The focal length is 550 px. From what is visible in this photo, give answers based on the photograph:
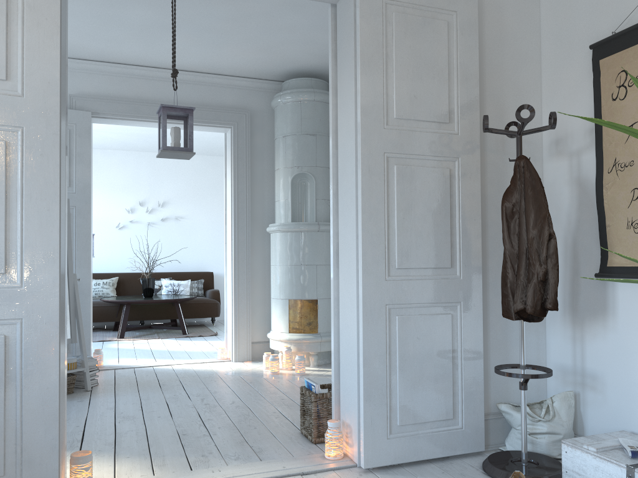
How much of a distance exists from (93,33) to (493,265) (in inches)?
142

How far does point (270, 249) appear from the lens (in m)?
5.62

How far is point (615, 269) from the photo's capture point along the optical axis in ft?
8.43

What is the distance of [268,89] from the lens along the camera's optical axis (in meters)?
5.64

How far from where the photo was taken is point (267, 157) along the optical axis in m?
5.64

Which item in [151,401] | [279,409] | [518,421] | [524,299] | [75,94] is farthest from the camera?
[75,94]

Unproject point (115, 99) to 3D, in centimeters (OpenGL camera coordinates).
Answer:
(-187, 138, -509)

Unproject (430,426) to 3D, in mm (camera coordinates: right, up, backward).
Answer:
(540, -858, -2666)

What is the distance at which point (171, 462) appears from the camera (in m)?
2.69

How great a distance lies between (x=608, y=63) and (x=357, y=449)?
2168mm

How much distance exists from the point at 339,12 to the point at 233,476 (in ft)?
7.60

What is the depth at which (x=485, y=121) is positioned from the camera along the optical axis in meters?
2.57

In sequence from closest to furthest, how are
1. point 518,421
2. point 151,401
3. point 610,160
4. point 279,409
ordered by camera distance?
point 610,160 < point 518,421 < point 279,409 < point 151,401

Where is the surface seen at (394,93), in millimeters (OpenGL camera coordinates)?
(359, 744, -2642)

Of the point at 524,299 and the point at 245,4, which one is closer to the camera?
the point at 524,299

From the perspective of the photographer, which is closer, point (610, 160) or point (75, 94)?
point (610, 160)

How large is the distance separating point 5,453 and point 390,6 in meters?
2.51

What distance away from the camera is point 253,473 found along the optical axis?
2.51 m

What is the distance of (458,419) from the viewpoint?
8.92 ft

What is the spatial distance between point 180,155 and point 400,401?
2.23 m

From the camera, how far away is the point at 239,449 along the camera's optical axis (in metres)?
2.88

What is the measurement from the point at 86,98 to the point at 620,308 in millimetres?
4574

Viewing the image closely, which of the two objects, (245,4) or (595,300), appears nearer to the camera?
(595,300)
